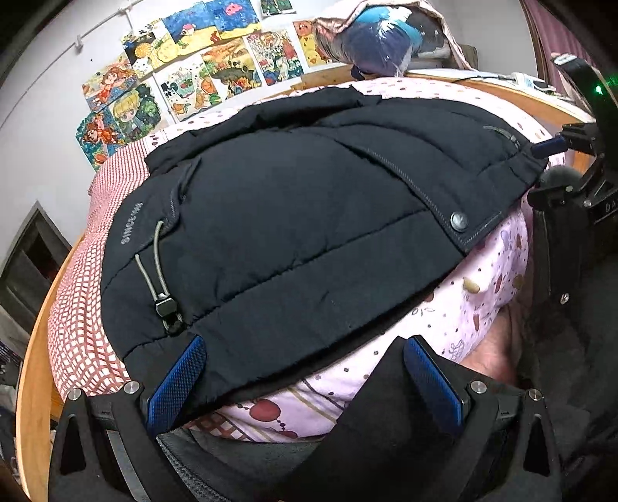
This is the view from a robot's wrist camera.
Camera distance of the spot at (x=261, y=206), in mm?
approx. 126 millimeters

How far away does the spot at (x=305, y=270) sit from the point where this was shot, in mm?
approx. 120 millimeters

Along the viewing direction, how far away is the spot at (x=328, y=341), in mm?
approx. 107 millimeters

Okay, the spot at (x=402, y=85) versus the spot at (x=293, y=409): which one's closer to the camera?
the spot at (x=293, y=409)

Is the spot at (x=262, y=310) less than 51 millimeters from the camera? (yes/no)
no

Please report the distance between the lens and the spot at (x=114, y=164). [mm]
approx. 439 millimeters

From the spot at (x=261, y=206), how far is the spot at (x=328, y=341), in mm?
approx. 78 millimeters

